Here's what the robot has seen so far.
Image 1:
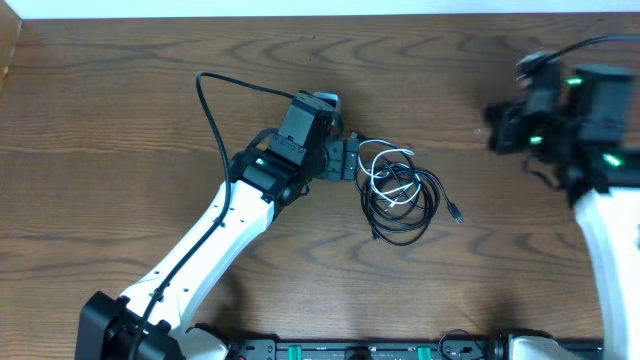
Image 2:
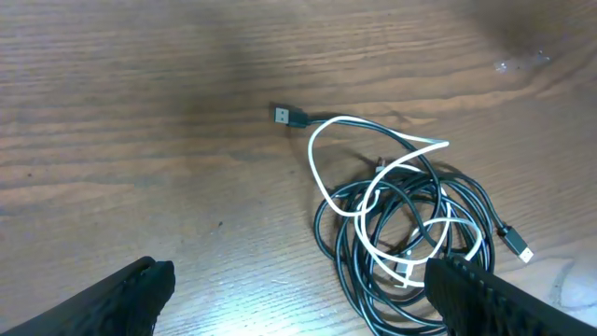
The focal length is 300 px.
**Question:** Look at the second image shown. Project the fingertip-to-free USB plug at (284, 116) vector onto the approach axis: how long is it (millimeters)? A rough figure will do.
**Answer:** 192

